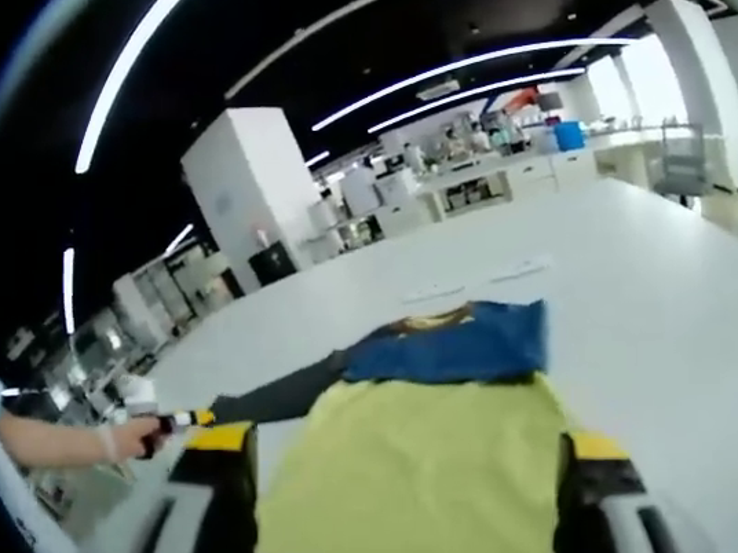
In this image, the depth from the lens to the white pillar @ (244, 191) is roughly 2790 mm.
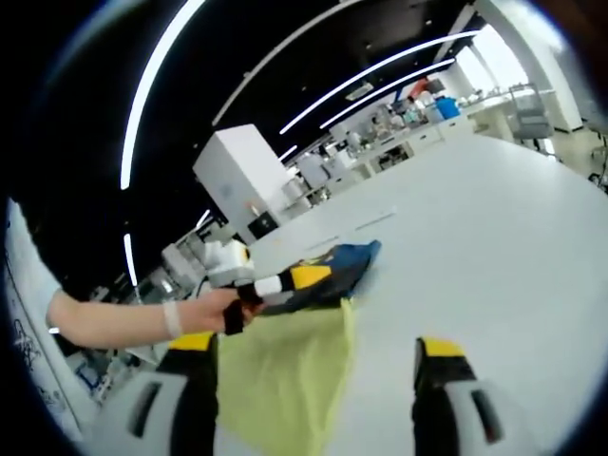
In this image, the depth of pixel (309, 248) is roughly 642 mm.
